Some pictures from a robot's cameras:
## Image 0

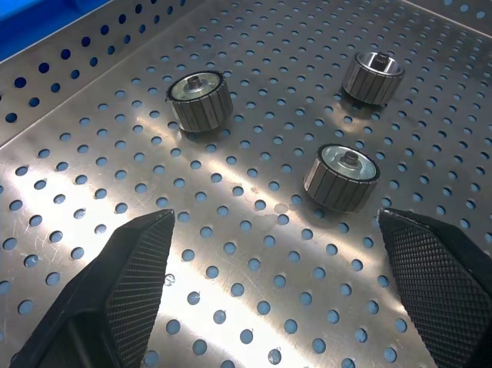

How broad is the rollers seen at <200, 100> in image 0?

1.4 in.

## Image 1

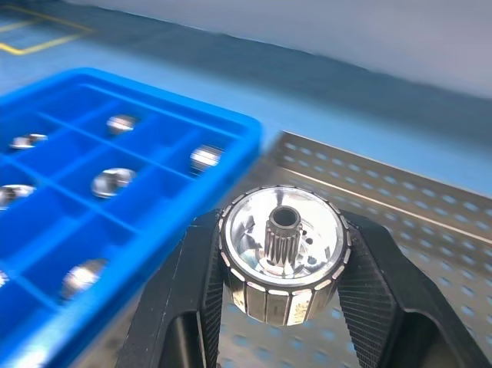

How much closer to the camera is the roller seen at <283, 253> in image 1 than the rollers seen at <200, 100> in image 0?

3.9 in.

